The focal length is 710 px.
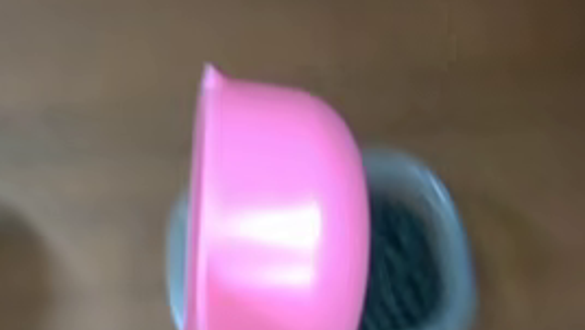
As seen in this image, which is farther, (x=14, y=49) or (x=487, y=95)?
(x=14, y=49)

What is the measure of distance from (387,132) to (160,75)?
172 mm

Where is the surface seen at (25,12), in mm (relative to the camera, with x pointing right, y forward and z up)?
(-215, 560, 123)

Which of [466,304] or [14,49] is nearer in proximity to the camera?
[466,304]

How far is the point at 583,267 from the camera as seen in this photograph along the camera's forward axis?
446 mm

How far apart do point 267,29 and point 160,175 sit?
0.447ft

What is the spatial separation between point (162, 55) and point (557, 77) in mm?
279

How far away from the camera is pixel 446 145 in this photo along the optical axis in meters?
0.485

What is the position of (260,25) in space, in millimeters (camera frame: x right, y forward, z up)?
(-25, 535, 103)

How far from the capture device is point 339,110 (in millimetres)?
501

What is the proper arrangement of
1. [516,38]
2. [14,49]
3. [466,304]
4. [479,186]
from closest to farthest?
[466,304], [479,186], [516,38], [14,49]

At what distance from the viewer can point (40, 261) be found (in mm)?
476

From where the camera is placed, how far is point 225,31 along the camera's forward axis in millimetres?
535

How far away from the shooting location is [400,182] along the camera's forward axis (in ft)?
1.342

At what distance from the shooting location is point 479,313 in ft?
1.444

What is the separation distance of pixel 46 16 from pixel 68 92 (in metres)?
0.075

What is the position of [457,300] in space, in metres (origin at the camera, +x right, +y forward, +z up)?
(0.085, 0.373, -0.071)

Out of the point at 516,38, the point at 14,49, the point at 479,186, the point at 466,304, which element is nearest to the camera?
the point at 466,304

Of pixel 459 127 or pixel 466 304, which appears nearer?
pixel 466 304

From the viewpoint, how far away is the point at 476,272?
0.450m

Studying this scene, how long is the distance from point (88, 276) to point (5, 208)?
8.5 cm

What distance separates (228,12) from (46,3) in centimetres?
15.0

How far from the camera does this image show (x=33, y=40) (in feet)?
1.800
